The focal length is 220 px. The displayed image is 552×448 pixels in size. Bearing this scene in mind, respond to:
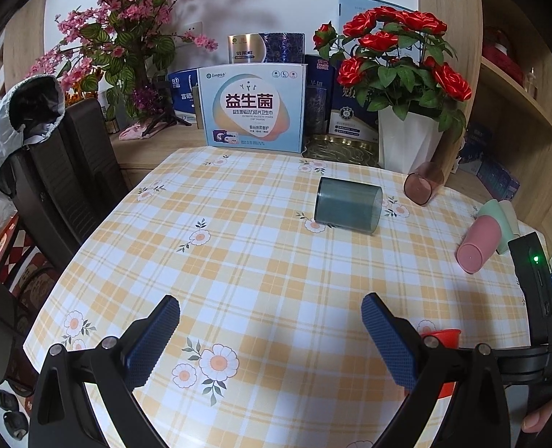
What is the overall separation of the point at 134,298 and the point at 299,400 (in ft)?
0.729

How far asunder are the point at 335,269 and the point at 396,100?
34.5 centimetres

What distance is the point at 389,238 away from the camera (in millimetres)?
313

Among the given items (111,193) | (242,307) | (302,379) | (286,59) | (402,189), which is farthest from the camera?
(111,193)

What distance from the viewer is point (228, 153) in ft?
1.653

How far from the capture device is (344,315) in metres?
0.226

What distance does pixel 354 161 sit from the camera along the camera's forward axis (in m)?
0.546

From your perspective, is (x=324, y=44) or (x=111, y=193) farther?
(x=111, y=193)

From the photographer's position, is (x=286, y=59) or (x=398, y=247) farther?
(x=286, y=59)

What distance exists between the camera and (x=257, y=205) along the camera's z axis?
362 mm

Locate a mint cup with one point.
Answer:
(497, 215)

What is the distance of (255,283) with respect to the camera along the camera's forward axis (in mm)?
255

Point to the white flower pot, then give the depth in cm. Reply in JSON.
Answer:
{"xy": [405, 146], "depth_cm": 40.4}

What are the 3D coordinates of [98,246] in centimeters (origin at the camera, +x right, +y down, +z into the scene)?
(-29.3, 3.4, 28.3)

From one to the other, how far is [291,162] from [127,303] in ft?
1.328

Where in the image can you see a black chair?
[63,172]

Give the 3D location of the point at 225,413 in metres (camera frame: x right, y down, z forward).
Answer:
(-0.045, 0.173, 0.146)

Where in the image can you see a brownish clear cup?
(423, 183)

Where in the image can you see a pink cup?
(477, 242)

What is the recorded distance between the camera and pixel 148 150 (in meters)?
0.621

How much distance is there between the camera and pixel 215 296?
24.0 cm

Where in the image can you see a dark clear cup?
(348, 210)

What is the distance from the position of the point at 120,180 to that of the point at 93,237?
373mm
